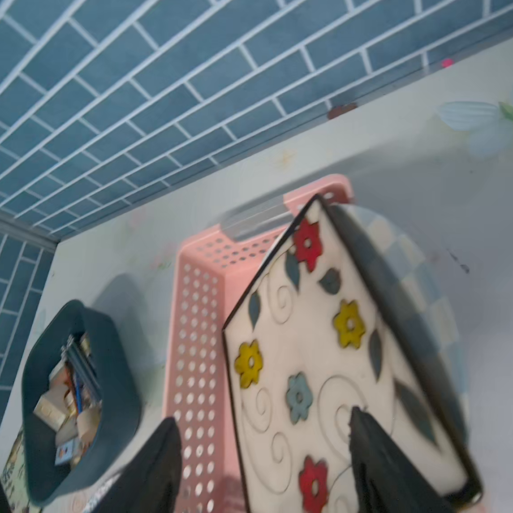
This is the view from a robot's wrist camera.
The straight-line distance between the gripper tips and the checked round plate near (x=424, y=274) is 0.14 m.
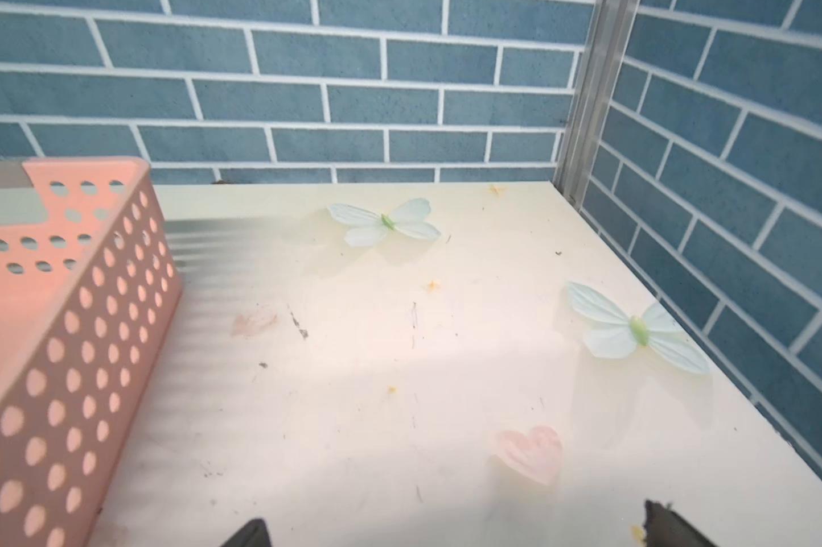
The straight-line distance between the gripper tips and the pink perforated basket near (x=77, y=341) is 0.17 m.
